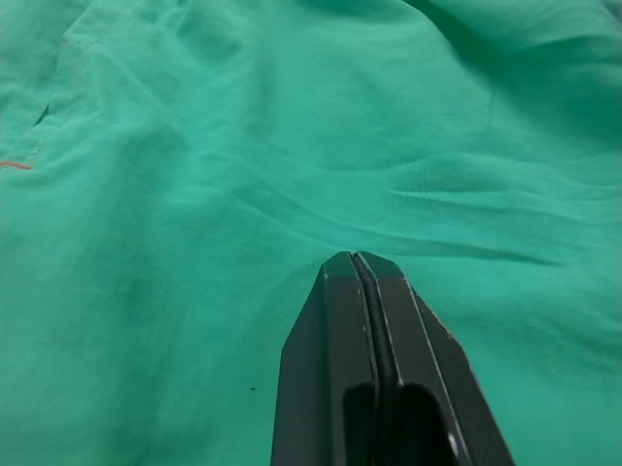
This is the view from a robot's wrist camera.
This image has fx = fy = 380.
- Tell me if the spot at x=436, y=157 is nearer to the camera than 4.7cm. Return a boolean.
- false
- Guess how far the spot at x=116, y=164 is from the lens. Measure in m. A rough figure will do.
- 0.10m
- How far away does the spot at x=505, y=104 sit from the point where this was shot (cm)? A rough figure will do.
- 12cm
